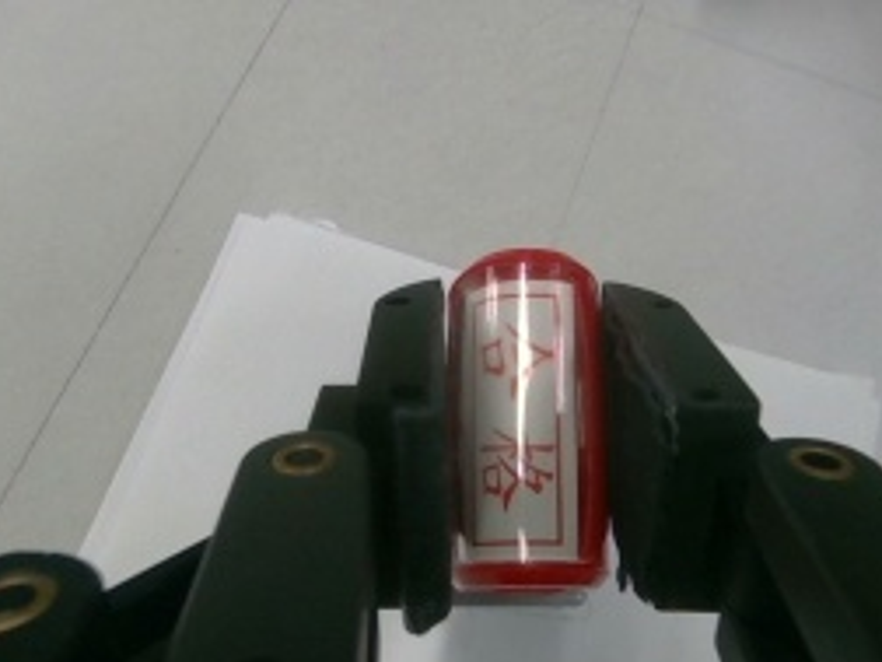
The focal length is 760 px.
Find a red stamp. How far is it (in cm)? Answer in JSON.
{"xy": [523, 429], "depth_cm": 10.2}
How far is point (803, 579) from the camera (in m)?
0.07
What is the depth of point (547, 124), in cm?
20.2
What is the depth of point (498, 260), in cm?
10.9
